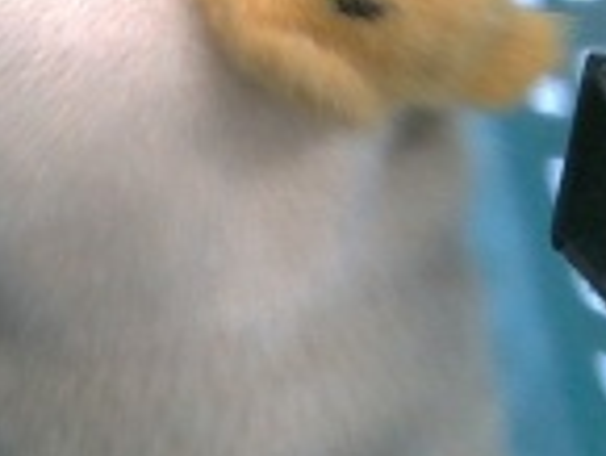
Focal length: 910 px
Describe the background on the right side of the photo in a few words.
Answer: Blurry teal with white spots
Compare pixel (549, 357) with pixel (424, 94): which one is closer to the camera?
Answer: pixel (424, 94)
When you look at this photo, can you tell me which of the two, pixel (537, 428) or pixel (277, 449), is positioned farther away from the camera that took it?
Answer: pixel (537, 428)
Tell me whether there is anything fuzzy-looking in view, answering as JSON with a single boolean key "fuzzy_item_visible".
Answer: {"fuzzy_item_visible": true}
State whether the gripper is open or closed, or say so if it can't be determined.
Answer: It can't be determined, because too little of the gripper is clearly visible.
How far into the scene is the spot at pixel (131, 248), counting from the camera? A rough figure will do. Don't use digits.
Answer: ninety-four millimetres
